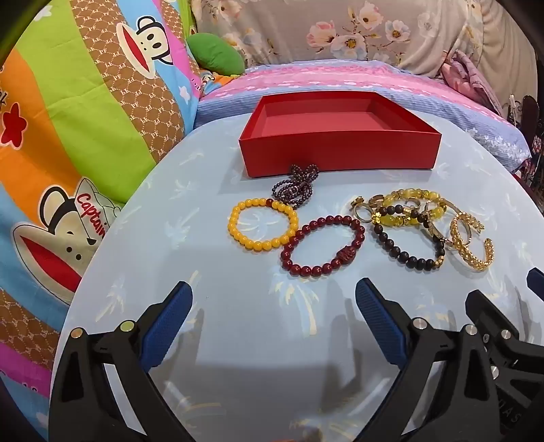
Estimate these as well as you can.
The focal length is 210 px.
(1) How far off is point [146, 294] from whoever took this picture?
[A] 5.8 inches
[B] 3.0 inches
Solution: [A] 5.8 inches
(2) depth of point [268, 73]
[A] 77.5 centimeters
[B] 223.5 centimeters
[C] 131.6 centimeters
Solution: [A] 77.5 centimeters
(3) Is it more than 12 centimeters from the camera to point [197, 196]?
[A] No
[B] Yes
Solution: [B] Yes
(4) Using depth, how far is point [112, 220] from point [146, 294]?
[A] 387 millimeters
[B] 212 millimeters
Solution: [B] 212 millimeters
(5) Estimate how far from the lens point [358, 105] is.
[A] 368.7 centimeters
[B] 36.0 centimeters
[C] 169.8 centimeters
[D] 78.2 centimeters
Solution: [B] 36.0 centimeters
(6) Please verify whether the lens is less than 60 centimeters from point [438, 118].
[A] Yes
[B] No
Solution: [A] Yes
